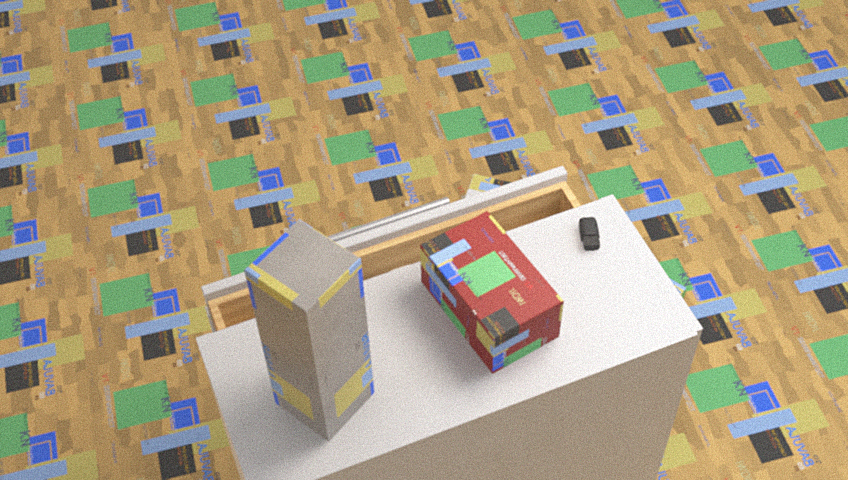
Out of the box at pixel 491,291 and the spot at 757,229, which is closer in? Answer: the box at pixel 491,291
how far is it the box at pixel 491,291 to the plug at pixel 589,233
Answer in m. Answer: approx. 0.159 m
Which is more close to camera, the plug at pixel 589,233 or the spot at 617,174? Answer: the plug at pixel 589,233
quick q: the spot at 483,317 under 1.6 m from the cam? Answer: yes
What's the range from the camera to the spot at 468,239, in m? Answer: approx. 1.150 m
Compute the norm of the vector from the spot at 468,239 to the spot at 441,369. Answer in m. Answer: approx. 0.129 m
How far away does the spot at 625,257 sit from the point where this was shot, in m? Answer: approx. 1.212 m
